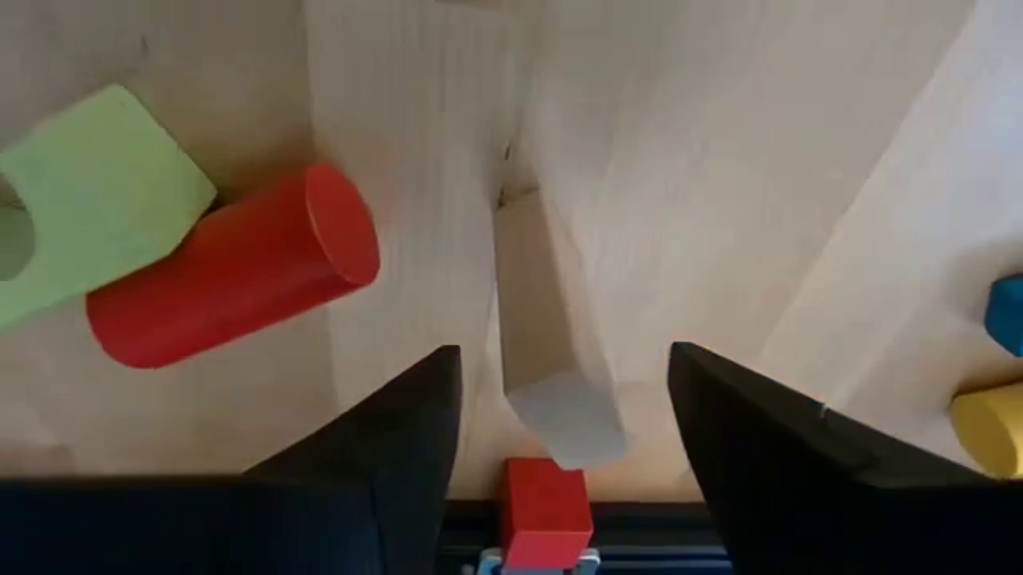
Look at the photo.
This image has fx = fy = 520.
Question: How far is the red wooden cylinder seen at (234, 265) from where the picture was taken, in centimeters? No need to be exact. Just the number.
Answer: 11

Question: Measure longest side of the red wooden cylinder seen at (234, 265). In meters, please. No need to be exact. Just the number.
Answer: 0.07

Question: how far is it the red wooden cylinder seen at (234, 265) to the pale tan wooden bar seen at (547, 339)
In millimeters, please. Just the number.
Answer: 67

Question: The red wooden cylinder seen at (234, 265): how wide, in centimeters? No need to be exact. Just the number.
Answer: 3

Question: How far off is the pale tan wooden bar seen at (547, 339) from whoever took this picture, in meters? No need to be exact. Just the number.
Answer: 0.09

